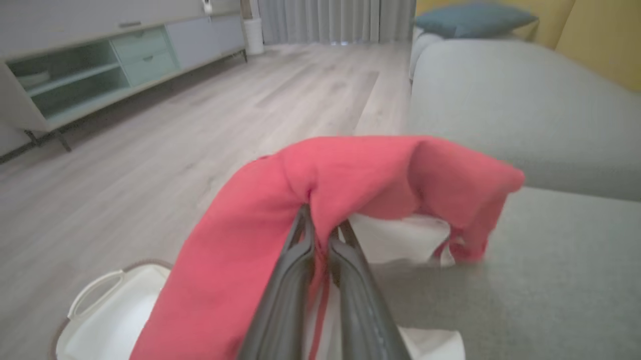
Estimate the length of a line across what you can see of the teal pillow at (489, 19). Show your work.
Physical size ≈ 61.5 cm
Endpoints: (415, 22), (537, 18)
Size in pixels = sqrt((537 - 415)^2 + (22 - 18)^2) = 122 px
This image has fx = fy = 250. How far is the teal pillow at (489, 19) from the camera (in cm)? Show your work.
Distance = focal length * physical size / size in pixels = 250 * 61.5 / 122 = 126.0 cm
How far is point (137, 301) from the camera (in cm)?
52.4
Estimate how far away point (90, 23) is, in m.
1.531
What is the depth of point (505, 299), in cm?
19.6
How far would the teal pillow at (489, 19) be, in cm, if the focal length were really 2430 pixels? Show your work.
Distance = focal length * physical size / size in pixels = 2430 * 61.5 / 122 = 1225.0 cm
